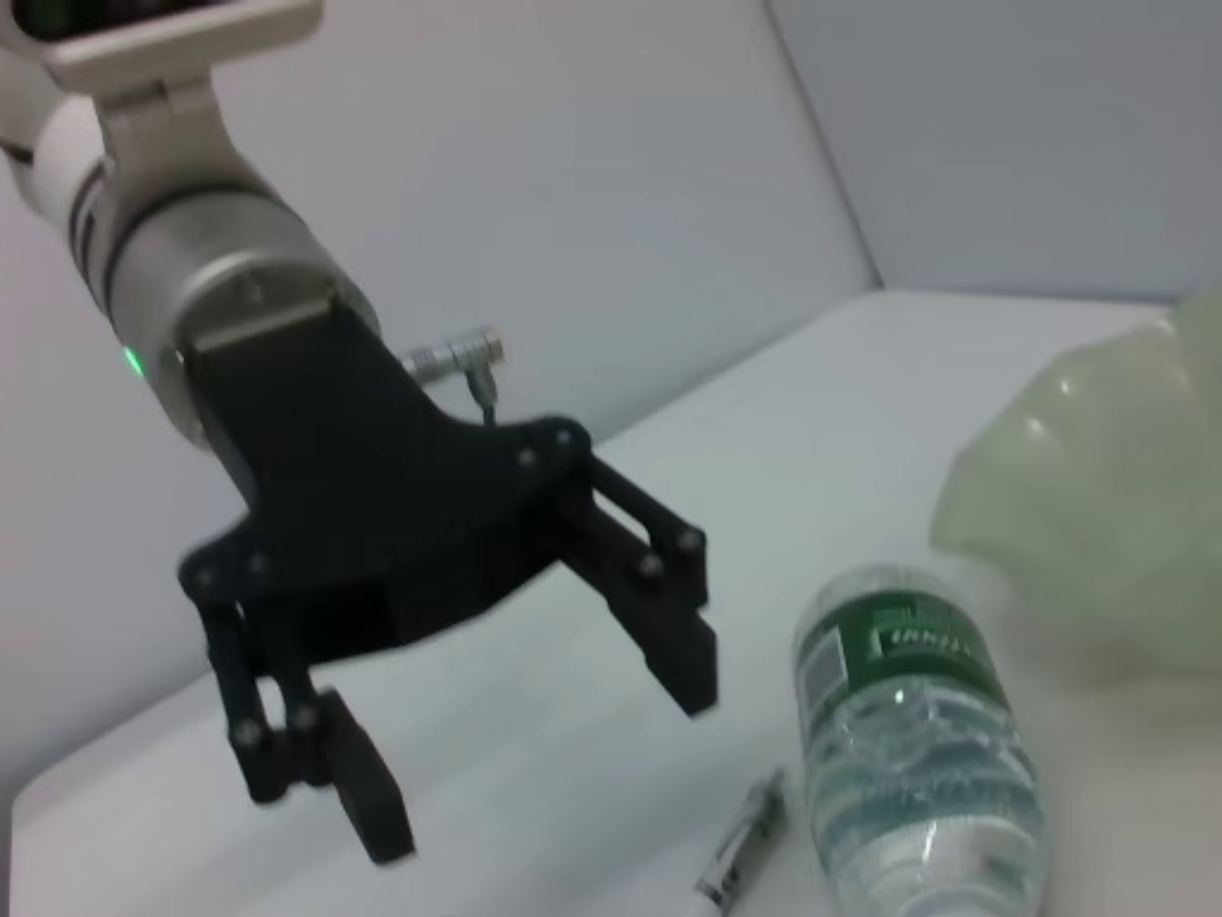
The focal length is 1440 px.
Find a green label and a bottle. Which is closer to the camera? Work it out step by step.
Green label: at (882, 637), depth ≈ 40.8 cm
Bottle: at (925, 811), depth ≈ 35.1 cm
Comparison: 35.1 < 40.8
Answer: bottle
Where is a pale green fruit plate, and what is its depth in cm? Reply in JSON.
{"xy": [1185, 487], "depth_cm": 50.8}
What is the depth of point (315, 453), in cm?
32.2
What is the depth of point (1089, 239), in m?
0.72
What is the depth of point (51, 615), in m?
0.80
